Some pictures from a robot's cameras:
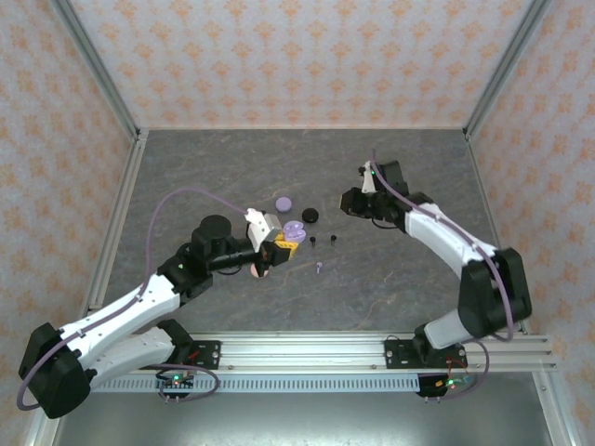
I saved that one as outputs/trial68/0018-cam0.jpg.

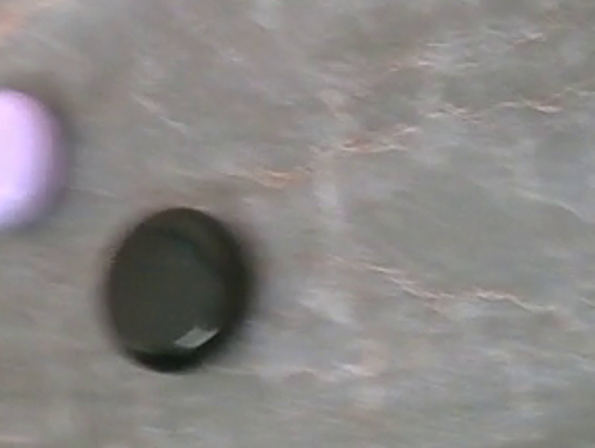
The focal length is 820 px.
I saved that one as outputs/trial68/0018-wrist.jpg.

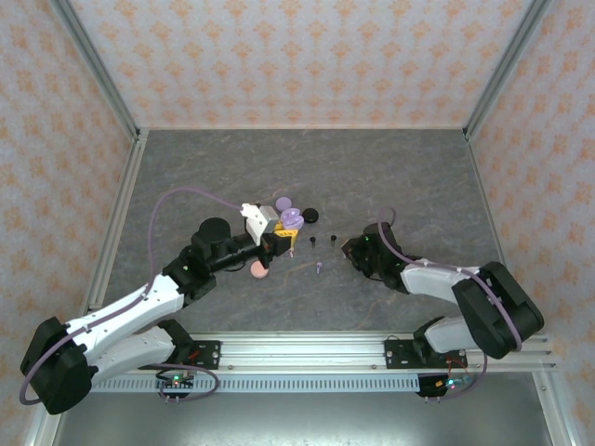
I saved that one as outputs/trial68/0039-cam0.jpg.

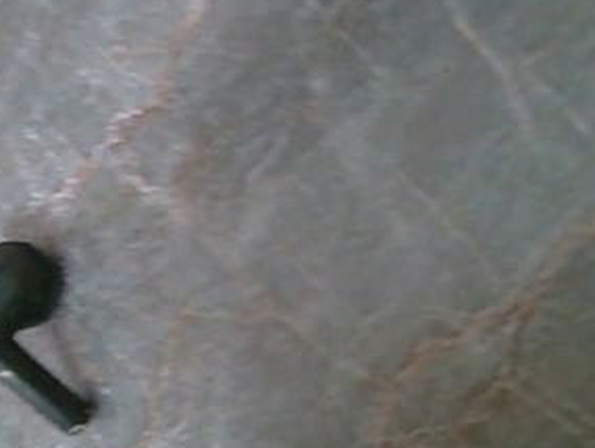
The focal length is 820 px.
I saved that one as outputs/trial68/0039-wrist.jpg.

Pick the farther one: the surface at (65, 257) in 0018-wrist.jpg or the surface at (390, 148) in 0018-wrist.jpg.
surface at (65, 257) in 0018-wrist.jpg
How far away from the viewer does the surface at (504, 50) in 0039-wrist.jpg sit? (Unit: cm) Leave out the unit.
8.0
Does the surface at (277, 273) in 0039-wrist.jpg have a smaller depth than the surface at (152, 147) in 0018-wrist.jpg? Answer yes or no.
Yes.
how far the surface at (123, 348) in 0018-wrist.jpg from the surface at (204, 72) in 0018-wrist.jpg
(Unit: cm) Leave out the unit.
9.2
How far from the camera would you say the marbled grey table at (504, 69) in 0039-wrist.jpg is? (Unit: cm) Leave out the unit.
8.0
